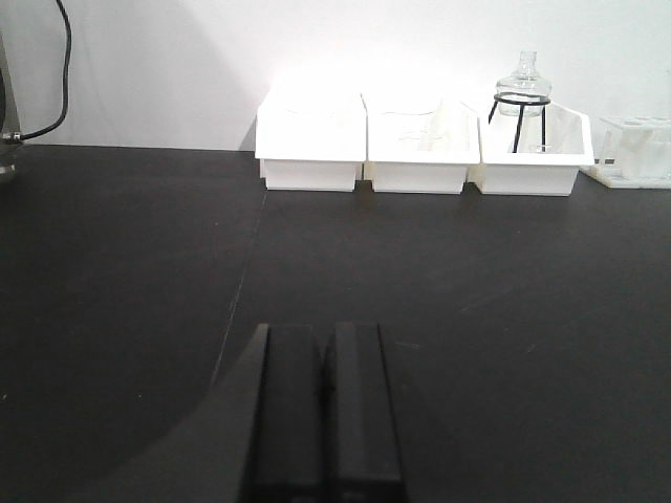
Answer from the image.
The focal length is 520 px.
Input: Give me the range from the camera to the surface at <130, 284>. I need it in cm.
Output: 48.4
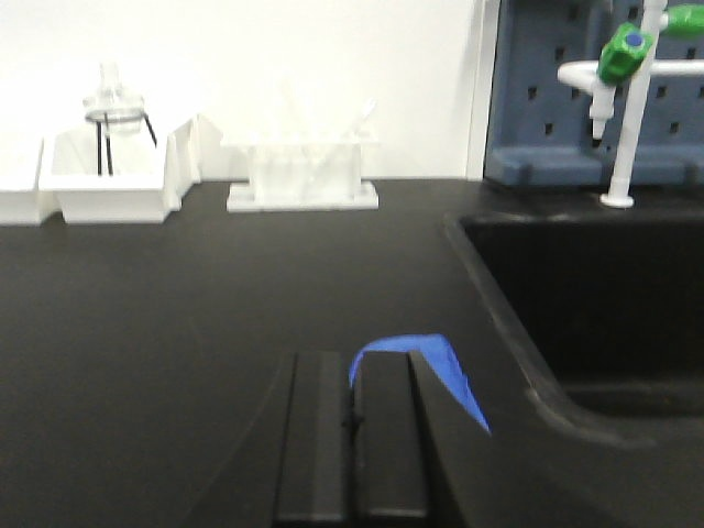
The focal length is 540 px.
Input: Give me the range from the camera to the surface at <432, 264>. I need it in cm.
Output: 60.7
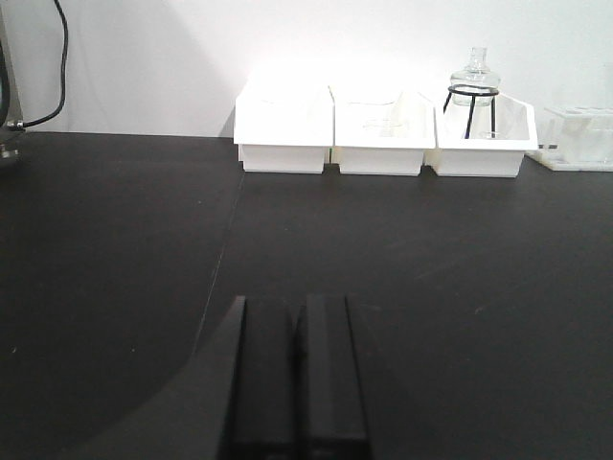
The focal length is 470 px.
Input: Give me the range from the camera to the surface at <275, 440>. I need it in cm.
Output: 7.4
